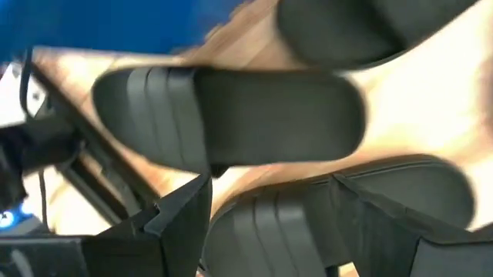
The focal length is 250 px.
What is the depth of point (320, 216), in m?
0.233
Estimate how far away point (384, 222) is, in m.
0.068
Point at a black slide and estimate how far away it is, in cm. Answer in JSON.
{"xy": [208, 119], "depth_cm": 23.8}
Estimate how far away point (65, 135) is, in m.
0.271
